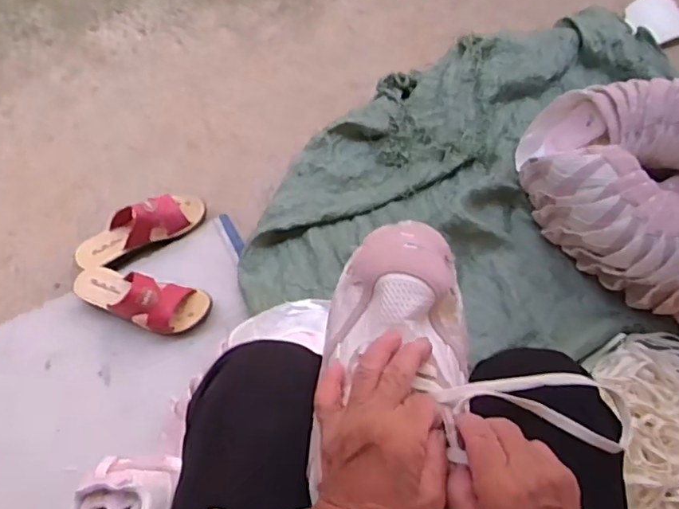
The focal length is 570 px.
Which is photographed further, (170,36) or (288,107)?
(170,36)

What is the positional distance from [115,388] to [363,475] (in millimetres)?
739

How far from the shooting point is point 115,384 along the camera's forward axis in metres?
0.952

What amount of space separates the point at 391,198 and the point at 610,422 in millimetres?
706

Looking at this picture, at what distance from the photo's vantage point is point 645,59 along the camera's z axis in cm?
109.9

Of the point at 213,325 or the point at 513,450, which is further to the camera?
the point at 213,325

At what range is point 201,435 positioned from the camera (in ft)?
1.453

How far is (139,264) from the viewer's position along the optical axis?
104.8 cm

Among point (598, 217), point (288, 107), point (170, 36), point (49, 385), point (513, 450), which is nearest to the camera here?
point (513, 450)

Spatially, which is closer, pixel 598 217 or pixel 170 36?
pixel 598 217

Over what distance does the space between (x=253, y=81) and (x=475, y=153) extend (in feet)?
1.693

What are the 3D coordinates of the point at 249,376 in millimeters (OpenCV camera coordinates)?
(-68, 95, 446)

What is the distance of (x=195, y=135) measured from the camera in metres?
1.223

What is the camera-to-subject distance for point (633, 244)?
0.825m

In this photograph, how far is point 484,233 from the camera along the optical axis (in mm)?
967

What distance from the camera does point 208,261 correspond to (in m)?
1.034

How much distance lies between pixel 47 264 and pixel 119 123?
34.3 cm

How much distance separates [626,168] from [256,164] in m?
0.680

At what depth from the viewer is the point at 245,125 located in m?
1.212

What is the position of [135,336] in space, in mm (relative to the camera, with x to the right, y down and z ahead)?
(-332, 137, 977)

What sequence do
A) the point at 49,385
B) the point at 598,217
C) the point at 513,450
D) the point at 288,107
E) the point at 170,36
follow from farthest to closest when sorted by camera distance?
1. the point at 170,36
2. the point at 288,107
3. the point at 49,385
4. the point at 598,217
5. the point at 513,450

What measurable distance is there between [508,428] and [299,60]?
108.2 cm

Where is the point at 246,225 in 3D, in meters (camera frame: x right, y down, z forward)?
(-0.169, -0.054, 1.090)
